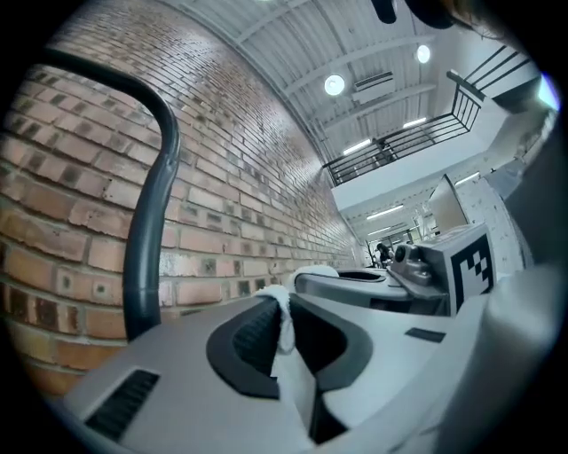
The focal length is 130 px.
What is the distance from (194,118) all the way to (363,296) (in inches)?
26.91

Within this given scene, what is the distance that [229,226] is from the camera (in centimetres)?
39.5

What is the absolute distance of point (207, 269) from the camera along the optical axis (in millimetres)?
294

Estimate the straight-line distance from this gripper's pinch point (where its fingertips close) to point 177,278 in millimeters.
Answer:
267

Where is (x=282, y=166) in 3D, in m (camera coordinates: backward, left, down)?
(-0.944, 0.003, -0.424)

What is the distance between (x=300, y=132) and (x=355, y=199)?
1957 millimetres

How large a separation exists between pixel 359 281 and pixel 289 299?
0.070m

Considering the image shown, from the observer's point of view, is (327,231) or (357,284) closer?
(357,284)

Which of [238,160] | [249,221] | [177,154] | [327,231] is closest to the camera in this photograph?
[177,154]

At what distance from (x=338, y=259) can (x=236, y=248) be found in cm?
138.9

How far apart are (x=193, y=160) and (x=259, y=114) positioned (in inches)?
37.58

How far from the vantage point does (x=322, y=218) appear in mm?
1404

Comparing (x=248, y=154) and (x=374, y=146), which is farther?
(x=374, y=146)

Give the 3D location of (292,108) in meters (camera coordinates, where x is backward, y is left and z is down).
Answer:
(-3.225, -0.273, -3.388)

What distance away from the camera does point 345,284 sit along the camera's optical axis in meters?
0.110

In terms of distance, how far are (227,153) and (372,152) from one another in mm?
3944

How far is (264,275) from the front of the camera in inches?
17.67

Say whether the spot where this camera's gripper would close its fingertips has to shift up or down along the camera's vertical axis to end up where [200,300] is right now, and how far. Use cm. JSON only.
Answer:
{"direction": "down", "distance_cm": 12.1}

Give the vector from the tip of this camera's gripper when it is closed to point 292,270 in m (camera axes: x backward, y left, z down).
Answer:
(-0.492, -0.035, 0.167)

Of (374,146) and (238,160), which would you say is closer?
(238,160)

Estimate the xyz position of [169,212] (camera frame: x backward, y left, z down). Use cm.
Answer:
(-25.5, 26.4, -2.6)

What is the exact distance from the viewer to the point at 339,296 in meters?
0.105

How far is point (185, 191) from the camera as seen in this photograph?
0.995 ft

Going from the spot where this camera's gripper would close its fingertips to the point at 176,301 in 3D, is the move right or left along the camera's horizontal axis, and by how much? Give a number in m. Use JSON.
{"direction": "left", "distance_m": 0.226}

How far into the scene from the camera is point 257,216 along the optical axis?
0.527m

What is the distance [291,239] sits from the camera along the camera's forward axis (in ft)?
2.265

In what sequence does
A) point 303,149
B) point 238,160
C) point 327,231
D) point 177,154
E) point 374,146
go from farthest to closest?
point 374,146 → point 303,149 → point 327,231 → point 238,160 → point 177,154
